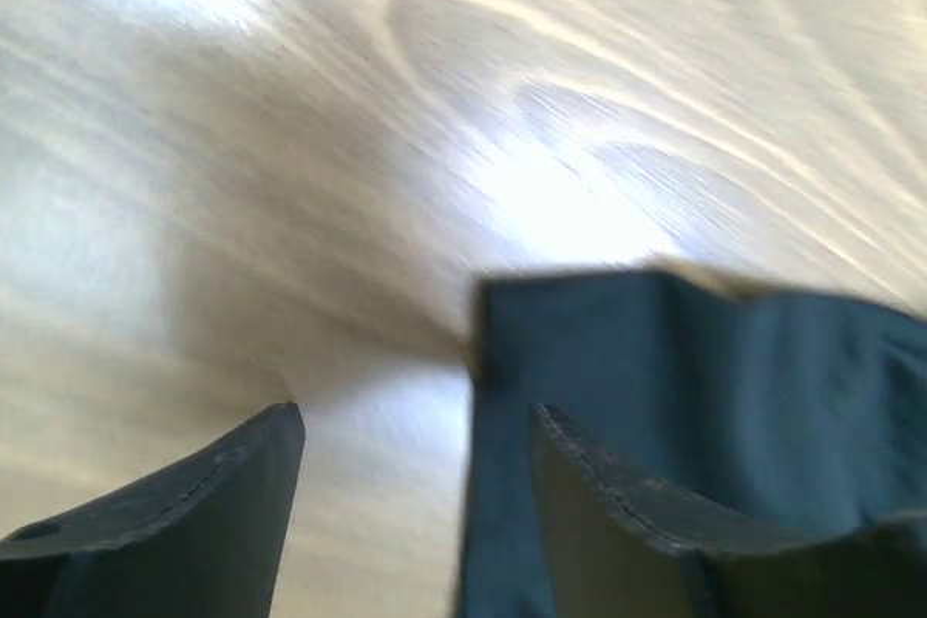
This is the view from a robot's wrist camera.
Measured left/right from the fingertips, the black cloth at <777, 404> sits 11.5 centimeters to the right.
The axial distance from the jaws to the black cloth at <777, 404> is 2.5 centimeters.
